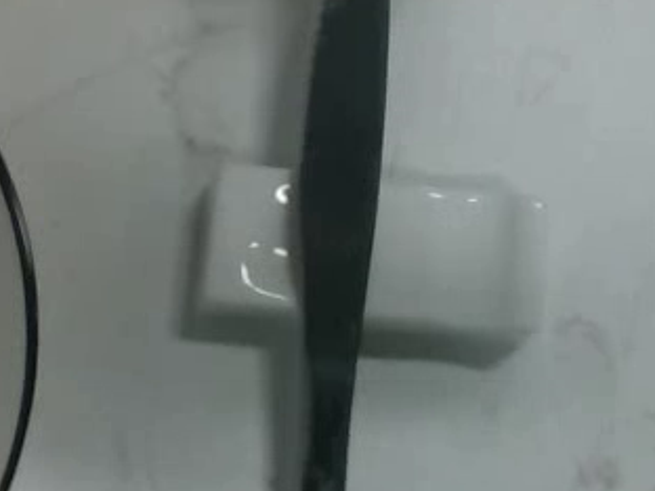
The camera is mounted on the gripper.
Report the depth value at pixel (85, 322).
26.9 cm
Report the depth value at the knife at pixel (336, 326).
26.3 cm
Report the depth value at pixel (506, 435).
27.5 cm
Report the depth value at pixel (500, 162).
28.8 cm
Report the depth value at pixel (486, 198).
27.2 cm
